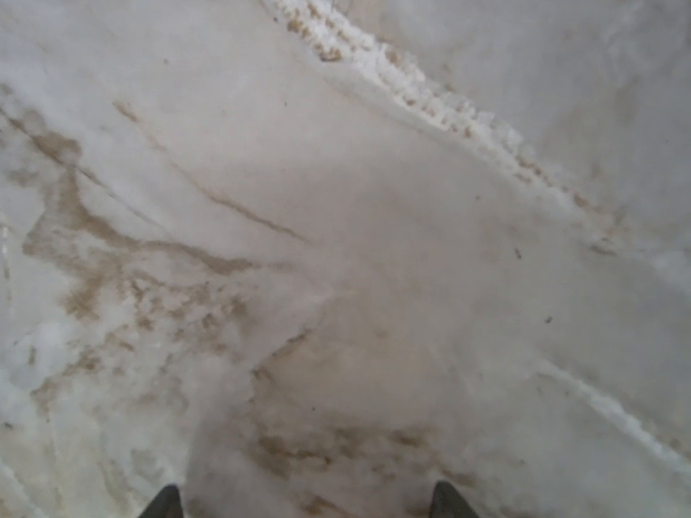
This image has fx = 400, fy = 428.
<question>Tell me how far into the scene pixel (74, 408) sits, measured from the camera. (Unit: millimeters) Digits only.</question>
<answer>94</answer>
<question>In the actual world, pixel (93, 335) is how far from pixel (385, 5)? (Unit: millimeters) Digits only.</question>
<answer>109</answer>
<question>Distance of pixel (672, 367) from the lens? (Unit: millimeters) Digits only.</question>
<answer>102</answer>
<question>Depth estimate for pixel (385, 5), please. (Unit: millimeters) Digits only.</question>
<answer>105</answer>
